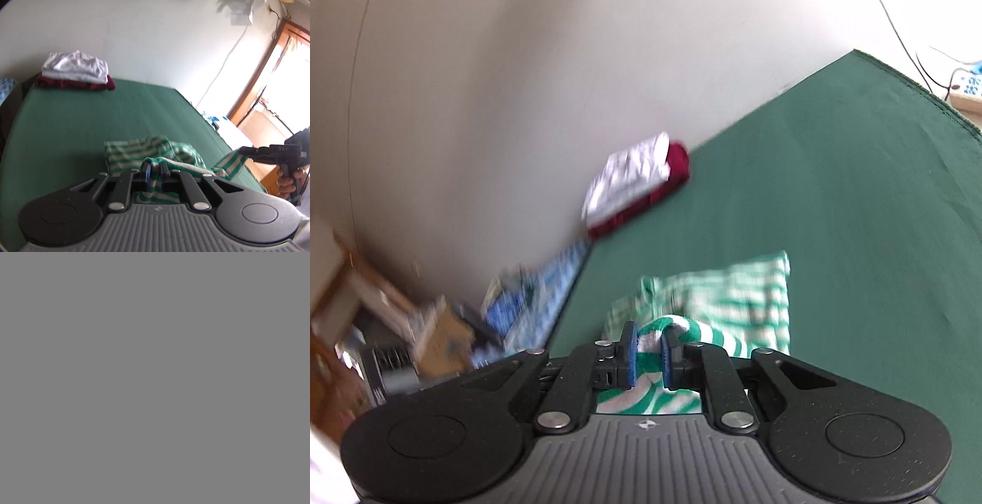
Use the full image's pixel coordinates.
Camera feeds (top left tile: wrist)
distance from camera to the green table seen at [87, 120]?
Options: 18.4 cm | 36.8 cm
36.8 cm
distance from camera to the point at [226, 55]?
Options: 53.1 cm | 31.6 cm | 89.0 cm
89.0 cm
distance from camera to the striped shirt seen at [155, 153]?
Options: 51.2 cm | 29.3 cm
29.3 cm
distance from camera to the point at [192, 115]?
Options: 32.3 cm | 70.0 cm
70.0 cm
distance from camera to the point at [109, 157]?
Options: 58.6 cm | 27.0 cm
27.0 cm
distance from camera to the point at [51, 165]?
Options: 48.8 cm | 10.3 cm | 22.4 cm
22.4 cm
